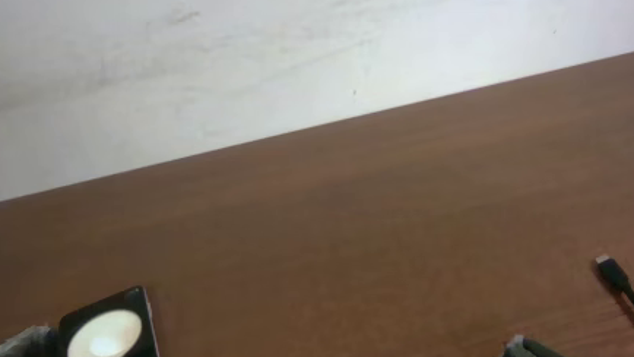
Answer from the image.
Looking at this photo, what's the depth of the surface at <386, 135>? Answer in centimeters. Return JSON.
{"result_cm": 57.7}

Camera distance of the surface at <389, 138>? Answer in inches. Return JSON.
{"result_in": 22.3}

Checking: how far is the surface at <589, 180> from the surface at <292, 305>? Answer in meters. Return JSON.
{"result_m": 0.281}

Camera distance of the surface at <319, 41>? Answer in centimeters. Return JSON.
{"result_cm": 59.0}

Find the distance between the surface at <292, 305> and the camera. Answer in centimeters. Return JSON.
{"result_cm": 35.5}

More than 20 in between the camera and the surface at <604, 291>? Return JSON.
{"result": false}

